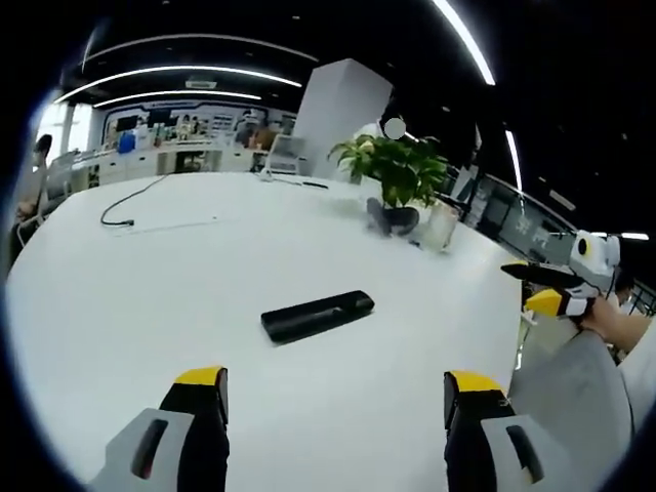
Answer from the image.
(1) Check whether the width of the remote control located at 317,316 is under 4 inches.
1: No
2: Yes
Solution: 2
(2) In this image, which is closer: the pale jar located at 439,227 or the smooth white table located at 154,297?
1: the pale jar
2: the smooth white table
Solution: 2
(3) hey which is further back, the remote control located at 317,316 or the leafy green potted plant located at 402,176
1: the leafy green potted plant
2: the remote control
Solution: 1
